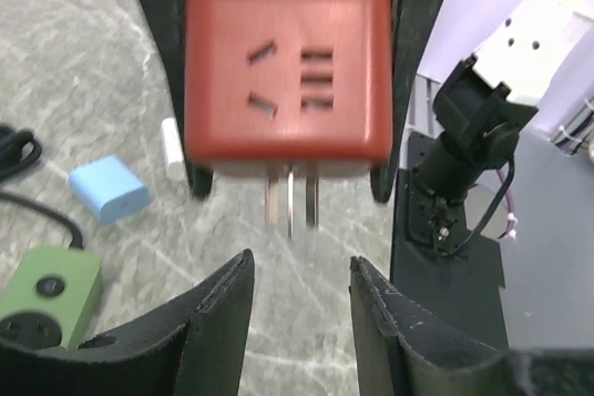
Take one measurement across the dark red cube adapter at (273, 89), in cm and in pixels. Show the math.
Real span ≈ 5.4 cm
Edge pixels: (185, 89), (390, 91)
Span in pixels = sqrt((390 - 185)^2 + (91 - 89)^2) = 205 px
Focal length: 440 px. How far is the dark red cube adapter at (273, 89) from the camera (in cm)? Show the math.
Distance from the camera = focal length * real span / span in pixels = 440 * 5.4 / 205 = 11.6 cm
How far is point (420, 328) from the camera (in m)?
0.09
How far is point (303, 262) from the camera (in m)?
0.38
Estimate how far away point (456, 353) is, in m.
0.07
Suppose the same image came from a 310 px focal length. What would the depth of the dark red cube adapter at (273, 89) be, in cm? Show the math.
Distance from the camera = focal length * real span / span in pixels = 310 * 5.4 / 205 = 8.2 cm
